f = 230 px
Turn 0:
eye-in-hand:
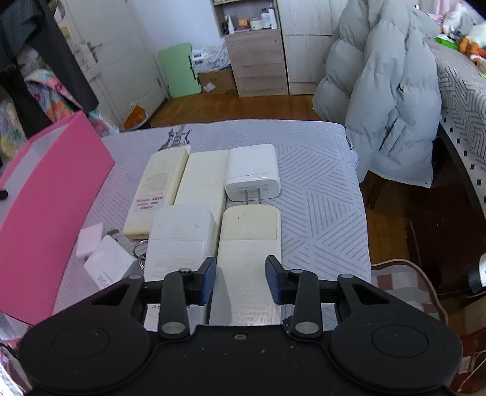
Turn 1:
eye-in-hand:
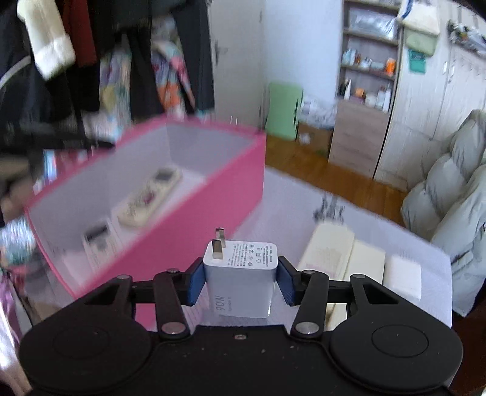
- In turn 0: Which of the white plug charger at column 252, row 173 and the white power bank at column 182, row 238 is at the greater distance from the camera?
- The white plug charger
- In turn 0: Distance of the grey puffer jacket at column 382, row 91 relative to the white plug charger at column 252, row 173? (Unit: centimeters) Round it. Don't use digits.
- Fifty centimetres
